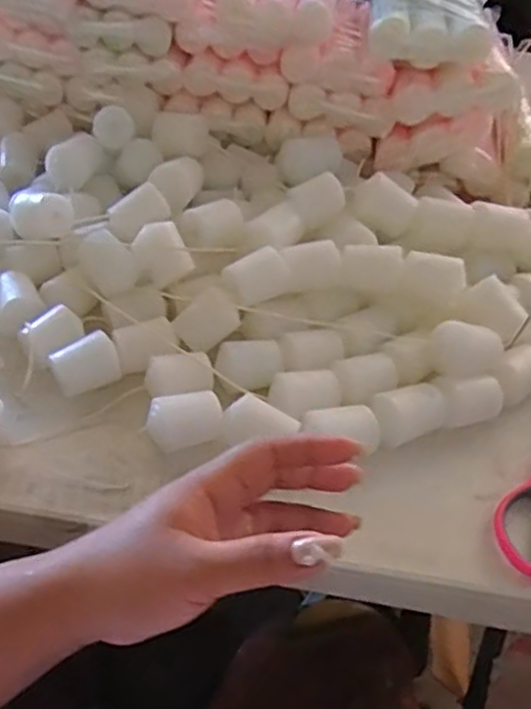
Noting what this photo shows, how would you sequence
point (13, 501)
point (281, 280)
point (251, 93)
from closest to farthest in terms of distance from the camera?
point (13, 501) → point (281, 280) → point (251, 93)

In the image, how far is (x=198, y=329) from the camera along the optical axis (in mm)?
515

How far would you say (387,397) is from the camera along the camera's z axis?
0.495 m

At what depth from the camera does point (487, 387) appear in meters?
0.504

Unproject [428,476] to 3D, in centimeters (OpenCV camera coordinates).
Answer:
(11.0, 8.5, 47.7)

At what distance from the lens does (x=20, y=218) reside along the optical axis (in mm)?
546

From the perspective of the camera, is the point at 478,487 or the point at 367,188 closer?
the point at 478,487

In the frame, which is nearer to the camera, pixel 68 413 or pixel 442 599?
pixel 442 599

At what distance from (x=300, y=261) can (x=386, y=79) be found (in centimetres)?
21.7

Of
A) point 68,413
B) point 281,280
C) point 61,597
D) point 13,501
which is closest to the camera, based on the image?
point 61,597

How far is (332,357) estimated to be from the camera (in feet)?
1.689

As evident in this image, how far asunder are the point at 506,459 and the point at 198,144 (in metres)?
0.392

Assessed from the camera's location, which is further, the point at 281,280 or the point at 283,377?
the point at 281,280

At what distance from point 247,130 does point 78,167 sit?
182 millimetres

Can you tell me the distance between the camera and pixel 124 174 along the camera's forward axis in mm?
642

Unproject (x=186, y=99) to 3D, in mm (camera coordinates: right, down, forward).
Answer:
(-81, -248, 692)

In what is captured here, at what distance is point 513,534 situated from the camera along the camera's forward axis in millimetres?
460

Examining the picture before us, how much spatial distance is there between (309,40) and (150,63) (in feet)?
0.504

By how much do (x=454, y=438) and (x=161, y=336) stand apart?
22.5 centimetres

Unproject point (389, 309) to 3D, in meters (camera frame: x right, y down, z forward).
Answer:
(0.095, -0.033, 0.555)

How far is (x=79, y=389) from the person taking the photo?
483 mm

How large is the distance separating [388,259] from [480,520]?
0.208m

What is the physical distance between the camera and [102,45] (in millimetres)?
666
